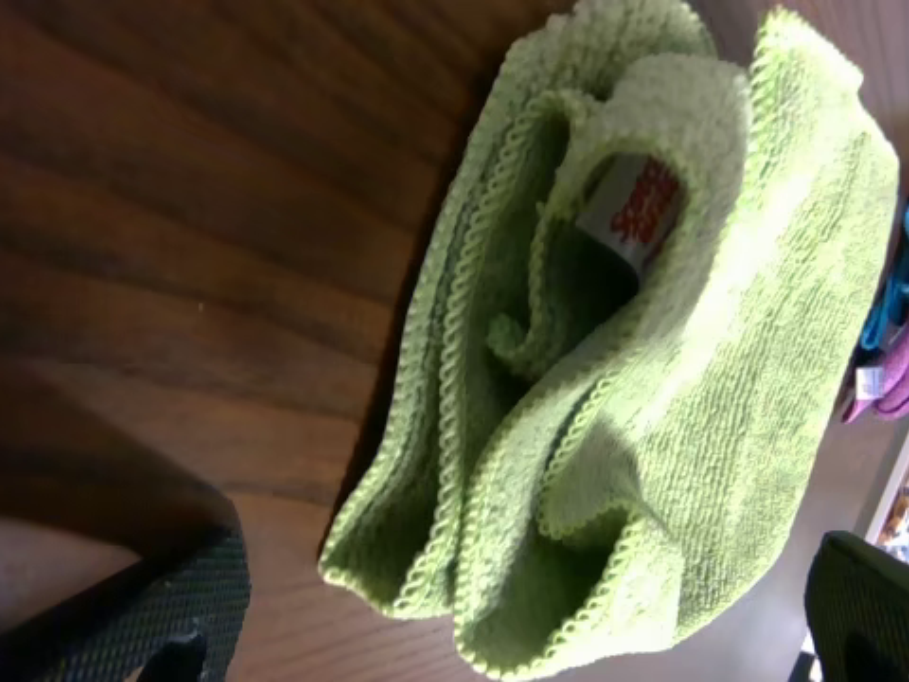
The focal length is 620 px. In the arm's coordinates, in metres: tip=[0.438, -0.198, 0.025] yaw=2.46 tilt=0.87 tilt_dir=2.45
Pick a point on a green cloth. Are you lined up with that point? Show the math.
Green cloth: pixel (567, 512)
Where the gripper would land if it went straight down: (472, 532)
Gap right in the image ≈ 0.018 m
Gap up in the image ≈ -0.005 m (measured parallel to the ground, though from here the point appears above the landing spot)
Image right, in the arm's axes = (cos(yaw), sin(yaw)) = (cos(2.46), sin(2.46)) = (-0.777, 0.630)
Image up, in the arm's axes = (-sin(yaw), cos(yaw)) = (-0.630, -0.777)
Move = gap right × image right + gap up × image up = 0.018 × (-0.777, 0.630) + (-0.005) × (-0.630, -0.777) = (-0.011, 0.015) m
New position = tip + move = (0.438, -0.198) + (-0.011, 0.015) = (0.427, -0.183) m
Distance to move = √((-0.011)² + 0.015²) = 0.019 m
Lined up (within 0.02 m)? 0.019 < 0.02, so yes
